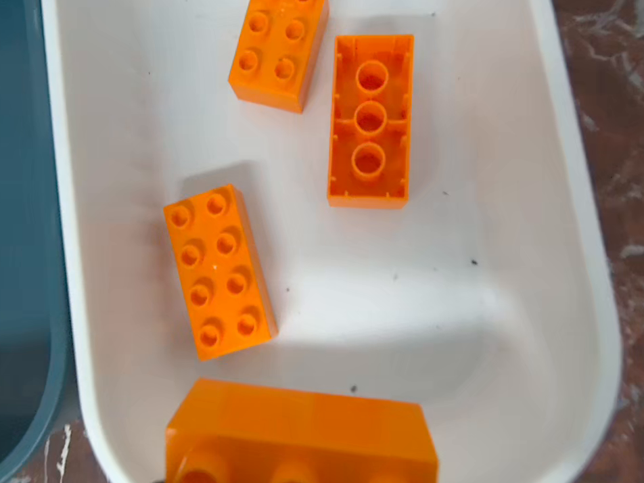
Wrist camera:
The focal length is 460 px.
Prompt: If the camera were focused on the orange lego at <301, 478>, would switching to the glossy studded orange brick at <373, 61> mean focusing nearer?
Response: no

Prompt: With view-space z negative in front of the camera, would the glossy studded orange brick at <373, 61> or the orange lego at <301, 478> have a z of smaller magnitude? Answer the orange lego at <301, 478> or the glossy studded orange brick at <373, 61>.
Response: the orange lego

